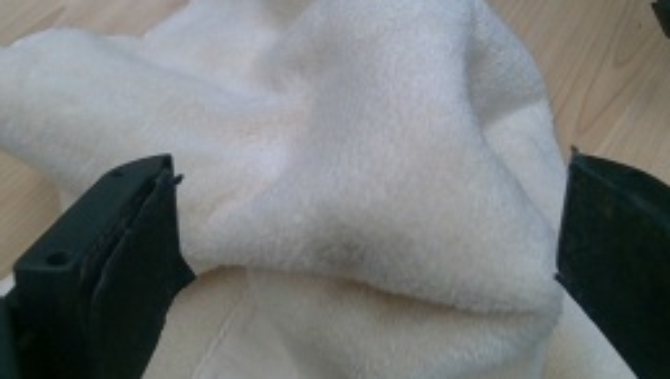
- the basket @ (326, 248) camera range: No basket visible
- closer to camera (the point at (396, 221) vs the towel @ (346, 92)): The point at (396, 221)
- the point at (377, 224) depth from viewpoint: 14.7 centimeters
